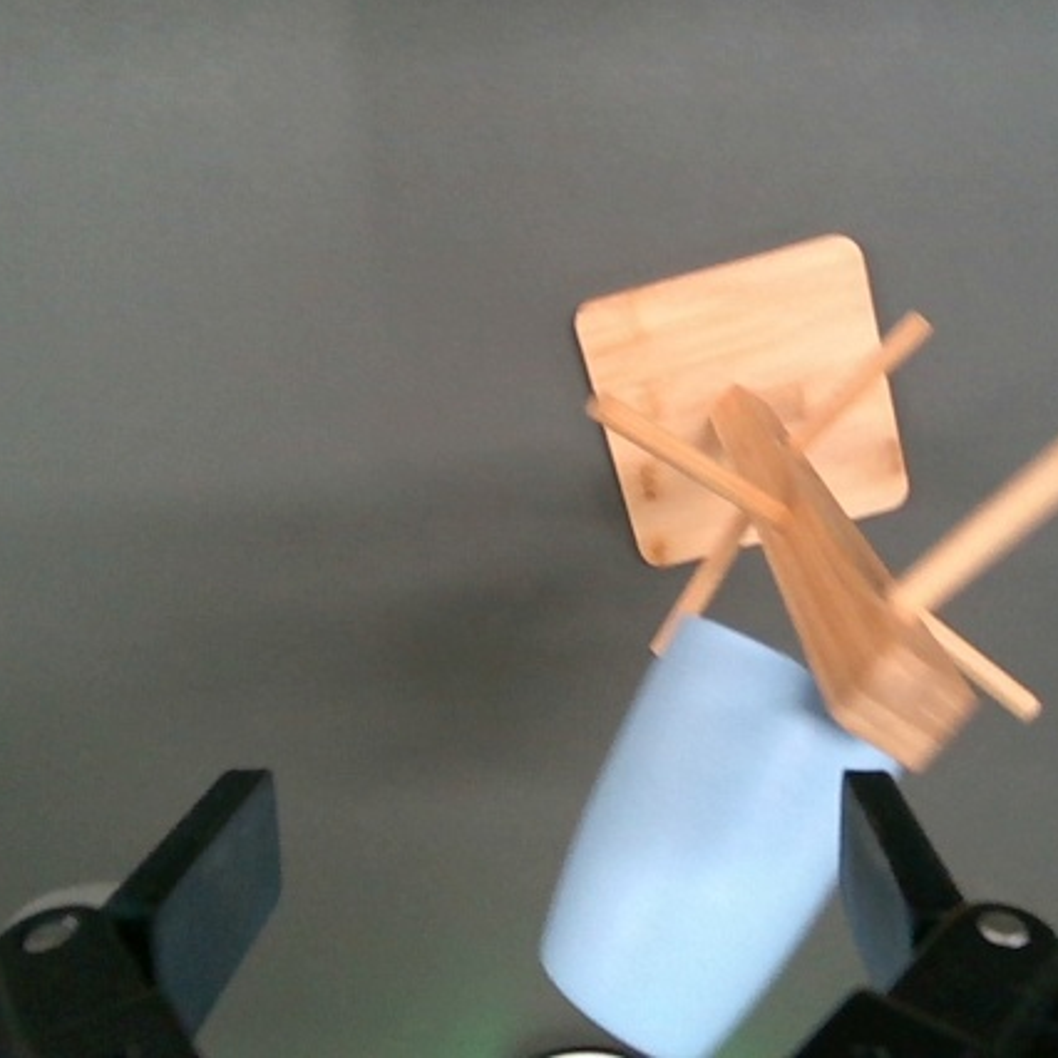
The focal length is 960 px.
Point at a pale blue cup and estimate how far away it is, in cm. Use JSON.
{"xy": [704, 858], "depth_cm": 25.0}
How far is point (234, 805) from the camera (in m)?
0.136
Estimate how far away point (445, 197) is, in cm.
52.7
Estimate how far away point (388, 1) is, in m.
0.502
